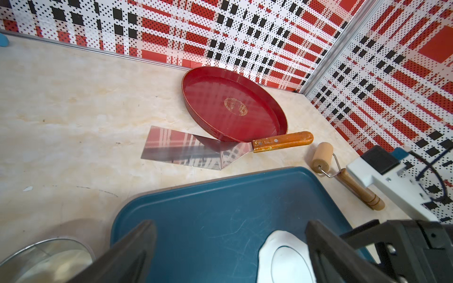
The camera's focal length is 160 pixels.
Suppose the gripper picks items starting from the bottom of the frame and working up. Which of the wooden roller at (x=321, y=160) or the white dough at (x=283, y=256) does it pick first?
Options: the wooden roller | the white dough
Answer: the white dough
With y measured upward from the image's bottom edge, is the y of the wooden roller at (x=321, y=160) greater than the y of the white dough at (x=283, y=256)?
Options: yes | no
Answer: yes
If a ripple spread out evenly in all directions from the camera, which object would it pass first, the white dough at (x=283, y=256) or the wooden roller at (x=321, y=160)?
Options: the wooden roller | the white dough
Answer: the white dough
If the camera fired its flash, would the white dough at (x=283, y=256) catch less of that light than the wooden roller at (x=321, y=160)?
Options: yes | no
Answer: no
